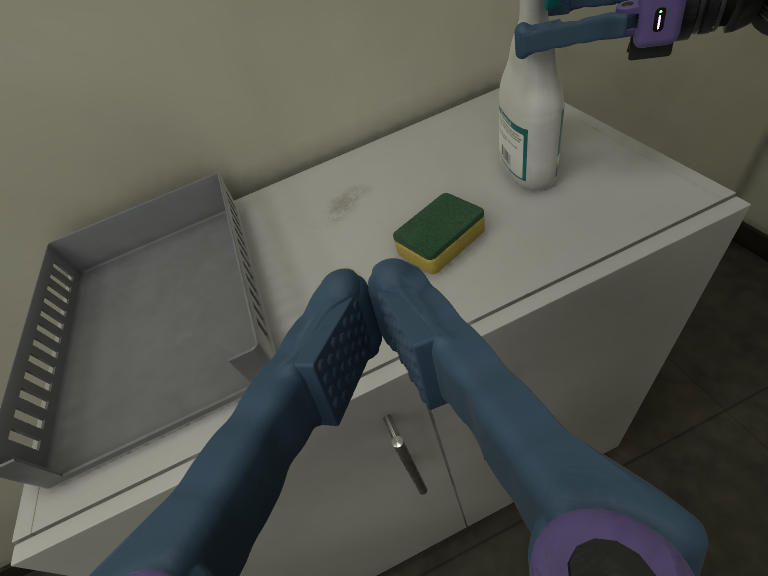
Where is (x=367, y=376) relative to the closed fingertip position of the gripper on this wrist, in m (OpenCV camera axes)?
(-0.013, 0.083, 0.274)

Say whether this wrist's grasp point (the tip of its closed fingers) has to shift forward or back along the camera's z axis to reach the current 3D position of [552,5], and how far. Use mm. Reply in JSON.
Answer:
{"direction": "forward", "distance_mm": 243}

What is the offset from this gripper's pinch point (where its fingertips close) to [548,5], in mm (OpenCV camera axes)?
(152, -260, 243)

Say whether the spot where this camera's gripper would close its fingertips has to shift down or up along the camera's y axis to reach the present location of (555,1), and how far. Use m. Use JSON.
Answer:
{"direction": "up", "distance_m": 0.263}

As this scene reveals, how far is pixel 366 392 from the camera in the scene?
1.312 feet

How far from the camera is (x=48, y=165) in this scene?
55.6 cm

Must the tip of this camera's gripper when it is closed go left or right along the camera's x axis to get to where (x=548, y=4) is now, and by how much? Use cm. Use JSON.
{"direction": "right", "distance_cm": 15.2}

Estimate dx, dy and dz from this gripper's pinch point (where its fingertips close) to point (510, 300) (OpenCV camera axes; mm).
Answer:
(133, 9, 293)

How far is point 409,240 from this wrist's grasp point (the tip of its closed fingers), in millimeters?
343

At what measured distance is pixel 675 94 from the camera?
0.907 meters

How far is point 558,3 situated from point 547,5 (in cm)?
1.0

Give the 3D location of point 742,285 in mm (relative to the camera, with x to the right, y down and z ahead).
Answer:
(1076, -7, 1252)

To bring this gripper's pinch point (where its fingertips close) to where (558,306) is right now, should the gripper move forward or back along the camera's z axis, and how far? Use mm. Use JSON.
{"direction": "forward", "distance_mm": 295}

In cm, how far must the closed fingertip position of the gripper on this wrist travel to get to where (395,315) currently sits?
3.0

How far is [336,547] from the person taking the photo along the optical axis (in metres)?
0.676

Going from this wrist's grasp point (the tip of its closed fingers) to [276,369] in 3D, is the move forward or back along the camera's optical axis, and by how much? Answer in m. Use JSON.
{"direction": "back", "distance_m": 0.036}

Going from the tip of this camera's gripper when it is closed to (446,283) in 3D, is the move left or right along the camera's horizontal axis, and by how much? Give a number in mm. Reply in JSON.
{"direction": "right", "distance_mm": 72}

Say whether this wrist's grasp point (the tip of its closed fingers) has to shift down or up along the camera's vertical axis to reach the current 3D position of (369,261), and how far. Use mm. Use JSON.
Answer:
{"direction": "up", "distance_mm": 36}
